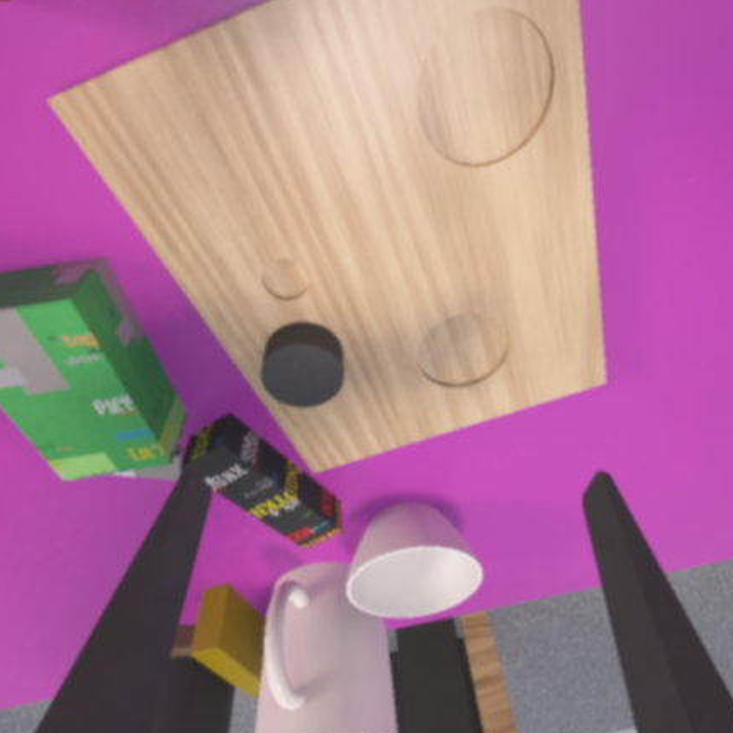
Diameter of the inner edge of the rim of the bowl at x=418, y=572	0.078 meters
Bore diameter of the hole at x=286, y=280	0.018 meters
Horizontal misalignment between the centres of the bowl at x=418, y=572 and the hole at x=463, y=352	0.154 meters
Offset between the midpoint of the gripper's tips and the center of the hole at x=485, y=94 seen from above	0.088 meters
